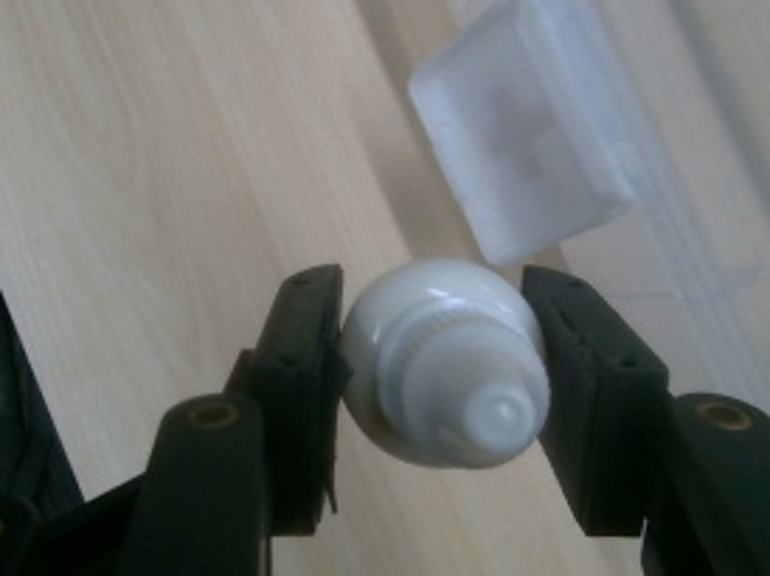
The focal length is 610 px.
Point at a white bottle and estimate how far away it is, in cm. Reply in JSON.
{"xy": [442, 341], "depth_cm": 7.8}
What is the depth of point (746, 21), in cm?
25.3
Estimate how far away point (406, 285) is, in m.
0.089
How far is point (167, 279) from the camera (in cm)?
24.8
